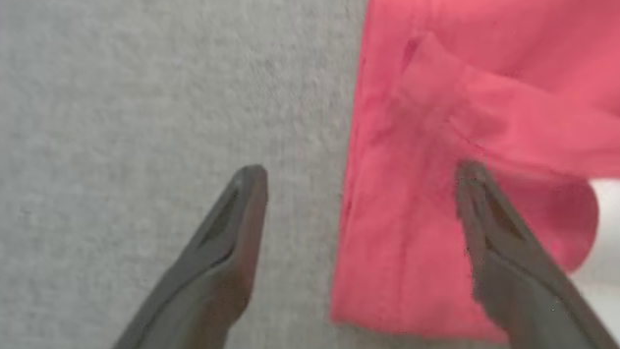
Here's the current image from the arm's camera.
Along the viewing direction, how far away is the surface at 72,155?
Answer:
Around 13.9 centimetres.
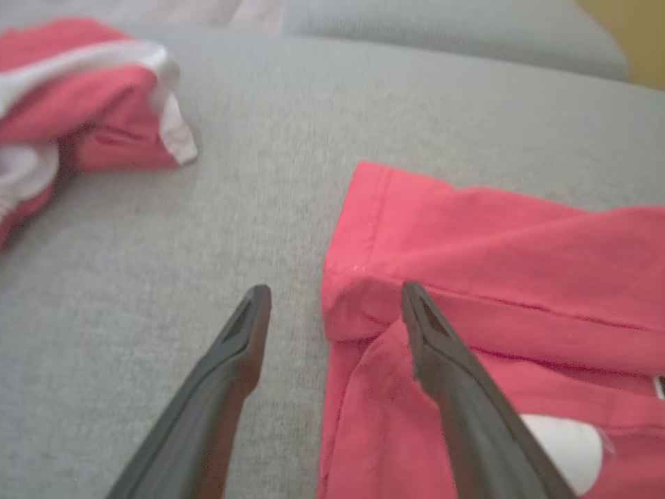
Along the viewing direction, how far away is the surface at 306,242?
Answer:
Around 16.1 centimetres.
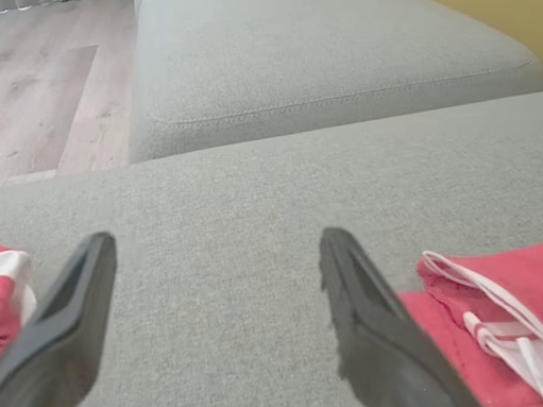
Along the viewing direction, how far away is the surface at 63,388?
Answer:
Around 7.6 centimetres.
